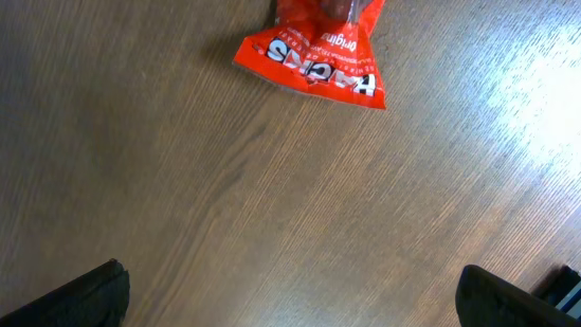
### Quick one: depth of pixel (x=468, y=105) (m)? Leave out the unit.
0.290

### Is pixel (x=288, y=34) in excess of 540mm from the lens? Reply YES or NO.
NO

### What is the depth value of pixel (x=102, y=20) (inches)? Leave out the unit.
11.3

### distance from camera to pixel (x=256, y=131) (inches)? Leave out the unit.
12.1

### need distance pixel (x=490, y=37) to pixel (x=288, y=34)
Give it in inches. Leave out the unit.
6.6

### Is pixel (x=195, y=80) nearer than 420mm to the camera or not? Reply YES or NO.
YES

